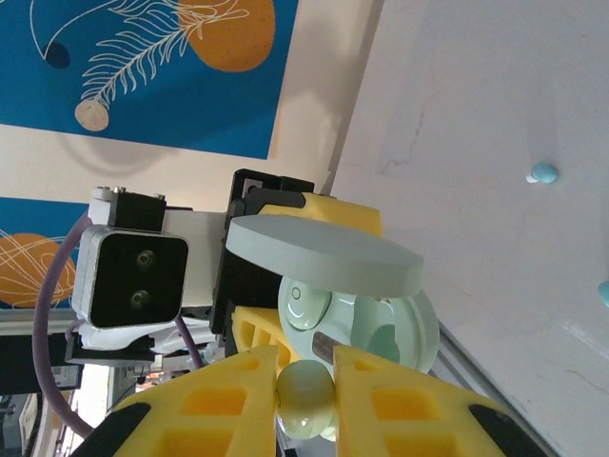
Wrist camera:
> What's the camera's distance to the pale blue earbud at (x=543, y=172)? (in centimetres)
About 33.9 cm.
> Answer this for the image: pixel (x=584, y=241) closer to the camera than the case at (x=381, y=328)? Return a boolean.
False
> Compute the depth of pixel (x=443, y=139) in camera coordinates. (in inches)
About 18.6 in.
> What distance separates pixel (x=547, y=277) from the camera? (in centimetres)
About 33.8 cm.
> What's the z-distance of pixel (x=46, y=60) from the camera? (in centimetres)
About 55.7 cm.
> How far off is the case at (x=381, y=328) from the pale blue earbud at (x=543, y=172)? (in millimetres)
About 315 mm.
